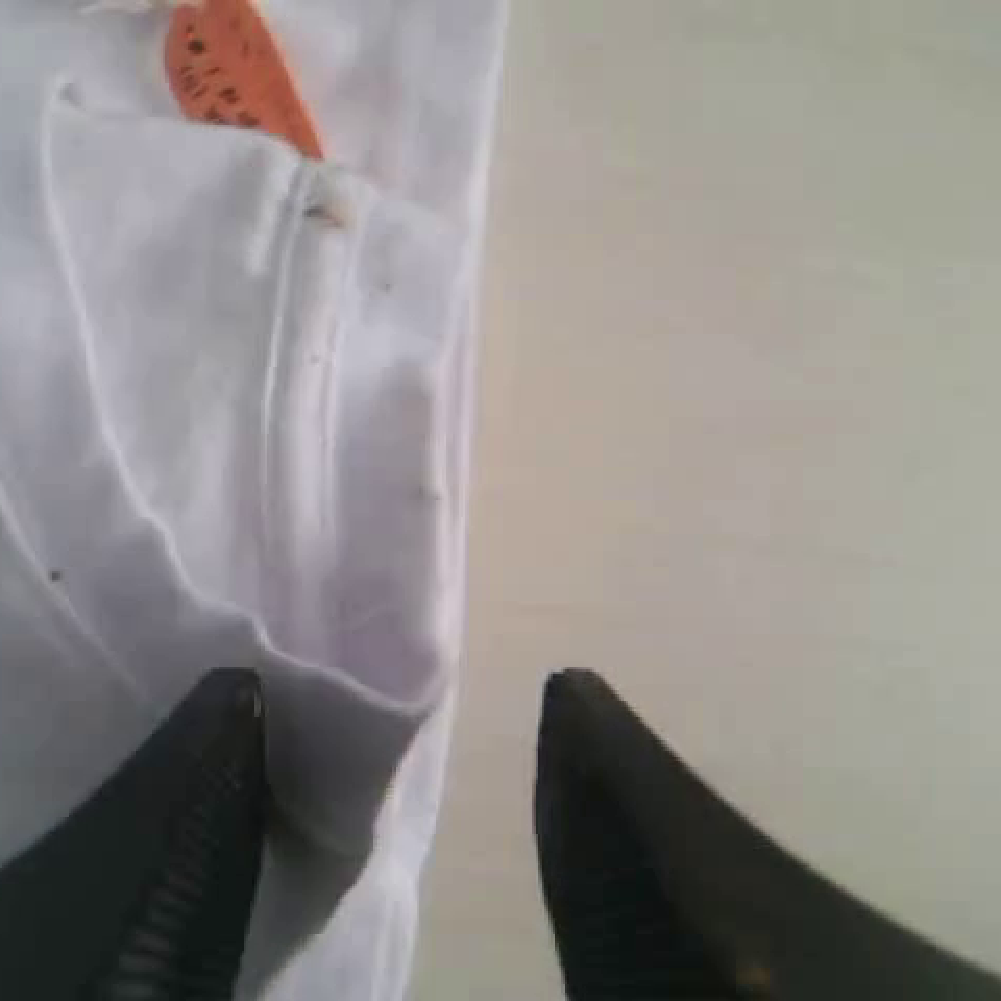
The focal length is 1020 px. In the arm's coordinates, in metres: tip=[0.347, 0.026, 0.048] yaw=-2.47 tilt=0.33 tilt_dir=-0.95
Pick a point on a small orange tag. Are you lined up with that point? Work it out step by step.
Small orange tag: at (232, 63)
Where the gripper would land: (382, 628)
Offset right in the picture ≈ -0.027 m
Offset up in the picture ≈ 0.094 m
Picture right, in the arm's axes = (cos(yaw), sin(yaw)) = (cos(-2.47), sin(-2.47)) = (-0.783, -0.622)
Picture up, in the arm's axes = (-sin(yaw), cos(yaw)) = (0.622, -0.783)
Move = offset right · picture right + offset up · picture up = -0.027 · (-0.783, -0.622) + 0.094 · (0.622, -0.783) = (0.080, -0.057) m
Target = tip + move = (0.347, 0.026) + (0.080, -0.057) = (0.427, -0.031) m
Distance to move = √(0.080² + (-0.057)²) = 0.098 m
Lined up (within 0.02 m)? 0.098 ≥ 0.02, so no
